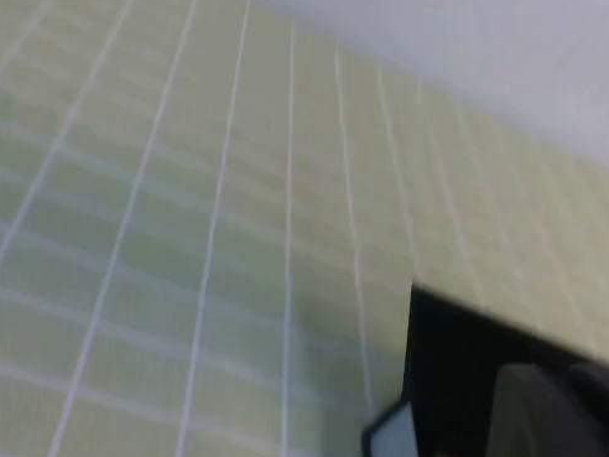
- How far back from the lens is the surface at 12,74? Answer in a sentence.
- The image puts the surface at 12,74 at a depth of 41.3 cm.
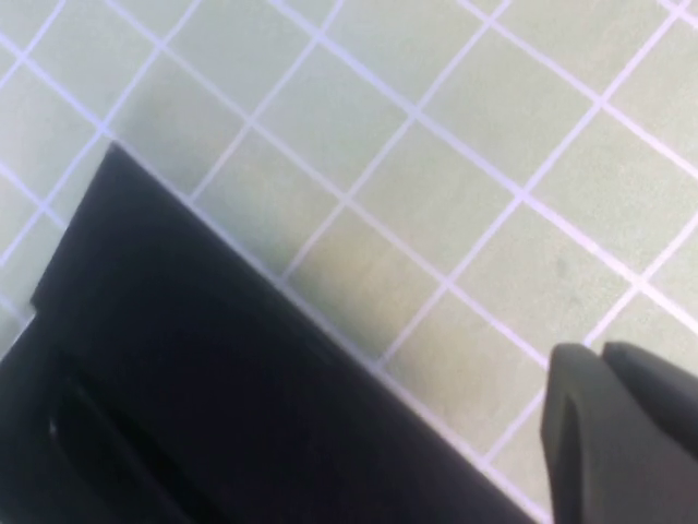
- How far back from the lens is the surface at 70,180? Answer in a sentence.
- The image puts the surface at 70,180 at a depth of 28.8 cm.
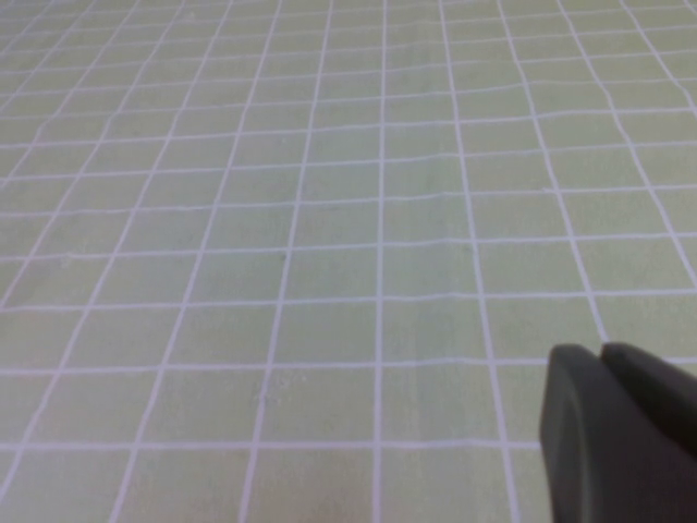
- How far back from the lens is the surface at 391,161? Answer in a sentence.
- The image puts the surface at 391,161 at a depth of 41.3 cm.
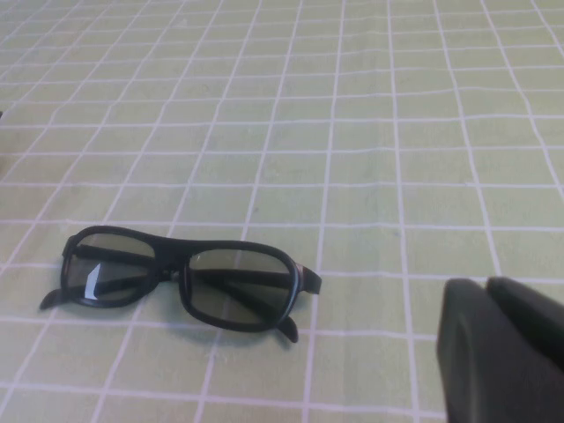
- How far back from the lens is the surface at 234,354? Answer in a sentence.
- The image puts the surface at 234,354 at a depth of 27.4 cm.
